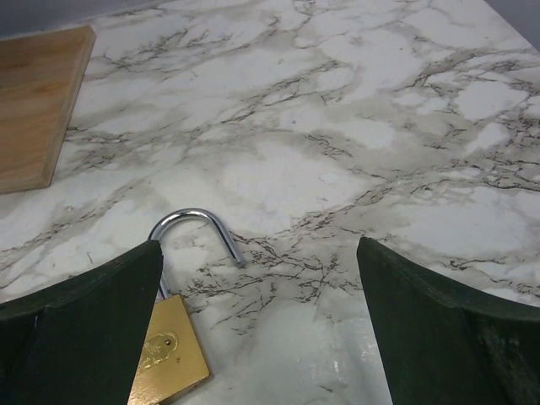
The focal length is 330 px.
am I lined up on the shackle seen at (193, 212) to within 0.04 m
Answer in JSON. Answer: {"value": false}
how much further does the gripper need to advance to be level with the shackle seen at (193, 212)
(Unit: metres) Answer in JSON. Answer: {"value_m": 0.065}
